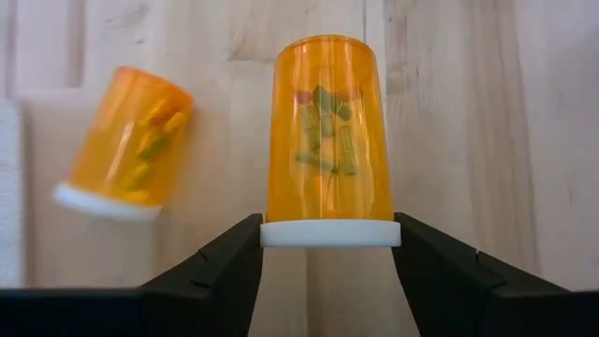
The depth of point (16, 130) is 17cm.
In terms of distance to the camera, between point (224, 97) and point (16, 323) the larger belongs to point (224, 97).
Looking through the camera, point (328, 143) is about 9cm away.
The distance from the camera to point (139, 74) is 14cm.
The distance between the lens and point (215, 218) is 16cm.
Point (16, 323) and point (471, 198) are 17cm apart.
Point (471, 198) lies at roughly 16cm from the camera.
